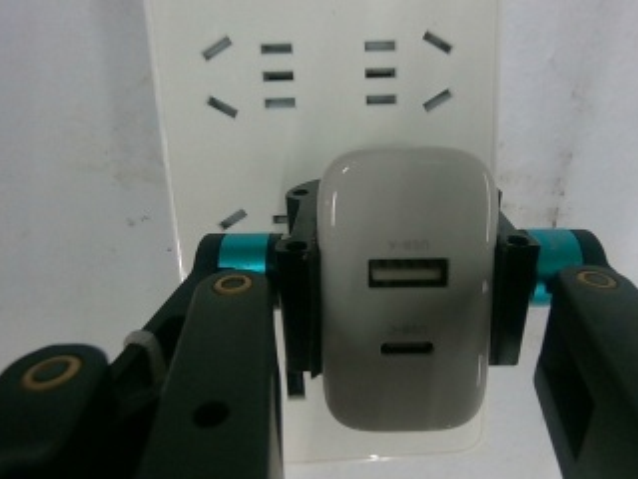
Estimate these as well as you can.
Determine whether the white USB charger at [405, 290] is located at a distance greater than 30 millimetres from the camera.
yes
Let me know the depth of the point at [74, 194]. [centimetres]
14.6 centimetres or so.
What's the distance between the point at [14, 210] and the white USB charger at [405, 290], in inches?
That's roughly 5.6 inches.
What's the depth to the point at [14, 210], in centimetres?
It's roughly 14.8 centimetres from the lens.
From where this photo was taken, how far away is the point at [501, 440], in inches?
Approximately 6.4 inches.
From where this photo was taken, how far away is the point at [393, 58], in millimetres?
105 millimetres or so.
